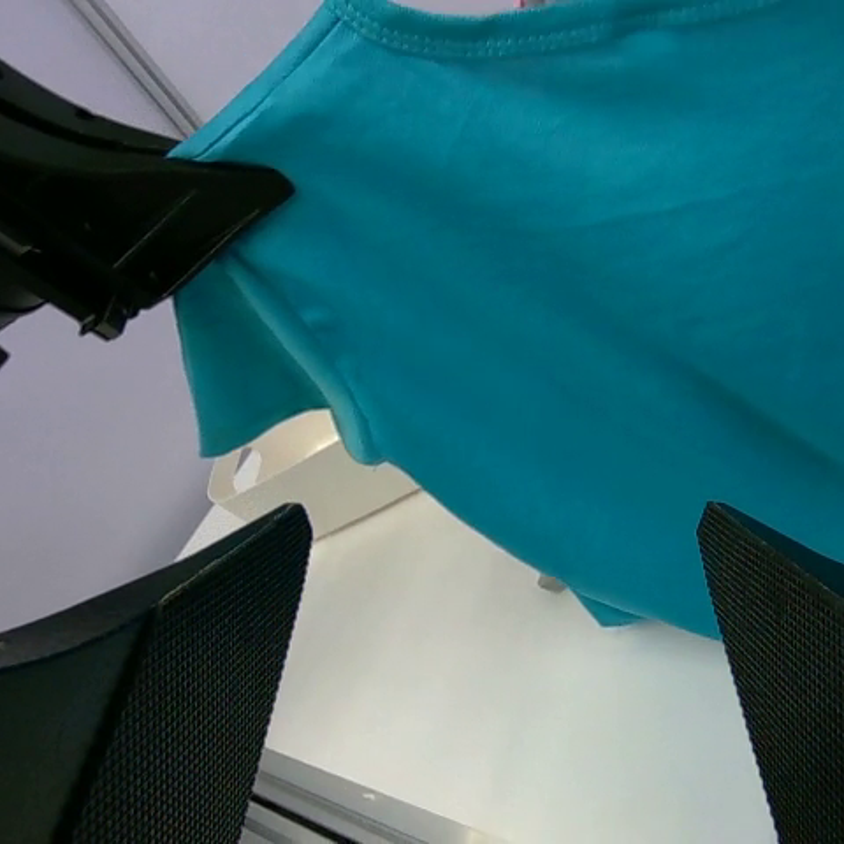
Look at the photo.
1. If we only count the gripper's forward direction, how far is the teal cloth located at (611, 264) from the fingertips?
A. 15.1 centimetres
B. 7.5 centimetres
A. 15.1 centimetres
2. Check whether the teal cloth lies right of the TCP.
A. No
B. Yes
B. Yes
